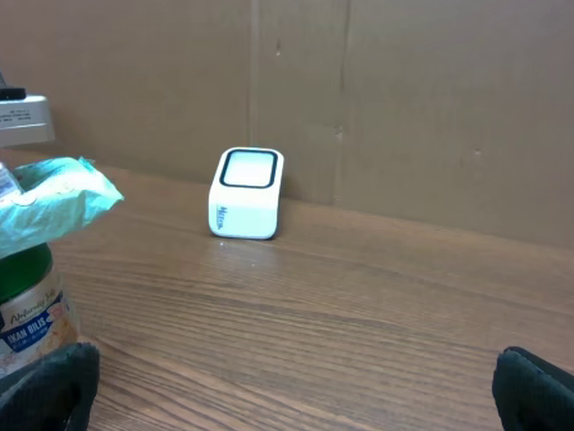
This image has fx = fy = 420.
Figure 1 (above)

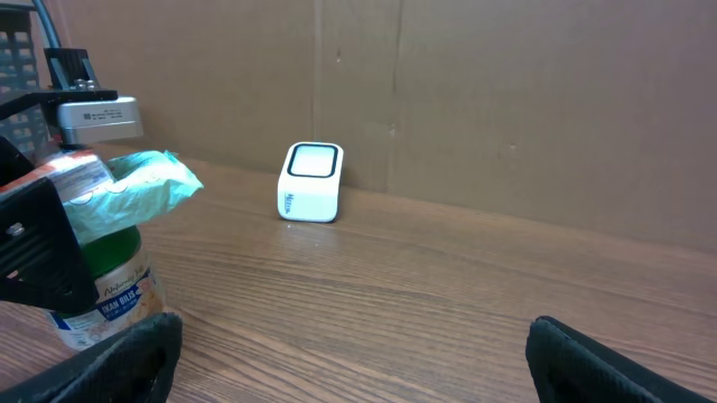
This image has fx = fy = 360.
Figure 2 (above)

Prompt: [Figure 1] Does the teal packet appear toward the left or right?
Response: Left

